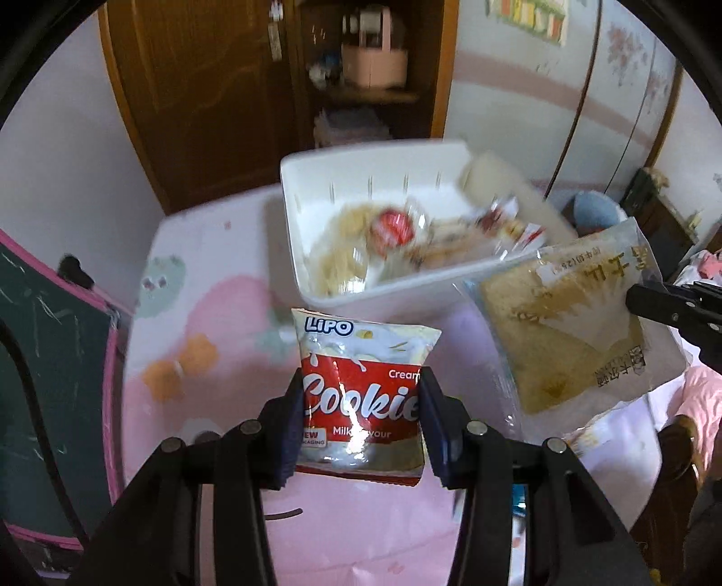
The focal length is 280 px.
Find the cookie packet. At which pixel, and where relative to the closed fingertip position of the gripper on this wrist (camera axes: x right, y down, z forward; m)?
(363,392), offset (0.002, -0.002, -0.029)

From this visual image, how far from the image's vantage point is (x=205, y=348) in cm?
26.9

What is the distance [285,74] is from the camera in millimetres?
897

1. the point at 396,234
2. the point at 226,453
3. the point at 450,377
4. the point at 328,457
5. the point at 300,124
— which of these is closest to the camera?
the point at 226,453

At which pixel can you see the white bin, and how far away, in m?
[387, 288], 0.207 m

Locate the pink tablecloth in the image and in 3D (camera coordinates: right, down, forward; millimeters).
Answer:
(180, 360), at (-200, 63, 259)

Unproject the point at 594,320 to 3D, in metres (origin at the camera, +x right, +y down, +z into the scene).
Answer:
(0.135, 0.009, 0.116)

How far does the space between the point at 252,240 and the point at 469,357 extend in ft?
1.02

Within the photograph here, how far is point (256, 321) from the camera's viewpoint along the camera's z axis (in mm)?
287

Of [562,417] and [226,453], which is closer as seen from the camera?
[226,453]

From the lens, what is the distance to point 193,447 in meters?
0.07

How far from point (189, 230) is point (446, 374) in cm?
42.7

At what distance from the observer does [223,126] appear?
3.329ft

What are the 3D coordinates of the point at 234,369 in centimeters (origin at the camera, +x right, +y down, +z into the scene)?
(-12.6, 6.6, 25.6)

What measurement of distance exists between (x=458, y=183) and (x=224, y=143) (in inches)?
48.39

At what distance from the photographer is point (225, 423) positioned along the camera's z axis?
22.5cm

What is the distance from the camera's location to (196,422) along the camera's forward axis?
22.4cm

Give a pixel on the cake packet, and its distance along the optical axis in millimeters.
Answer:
(563, 325), 130 millimeters

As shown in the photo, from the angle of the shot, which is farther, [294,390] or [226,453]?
[294,390]

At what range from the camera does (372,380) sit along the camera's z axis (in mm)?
104

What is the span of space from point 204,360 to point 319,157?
290mm
